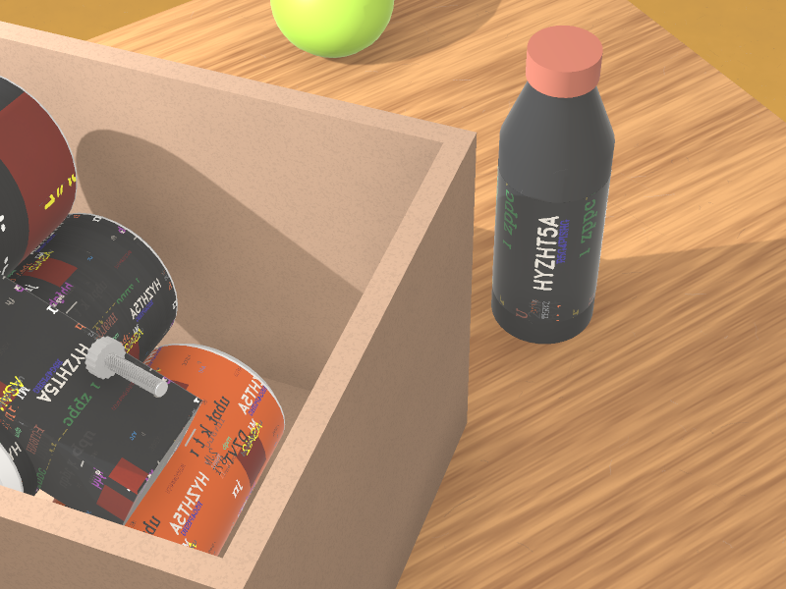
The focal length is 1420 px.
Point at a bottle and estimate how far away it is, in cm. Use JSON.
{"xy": [552, 190], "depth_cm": 59.1}
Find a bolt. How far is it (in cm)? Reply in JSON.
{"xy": [114, 361], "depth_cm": 49.7}
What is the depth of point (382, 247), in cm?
55.5
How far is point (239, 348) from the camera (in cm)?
63.9
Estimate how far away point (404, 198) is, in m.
0.531
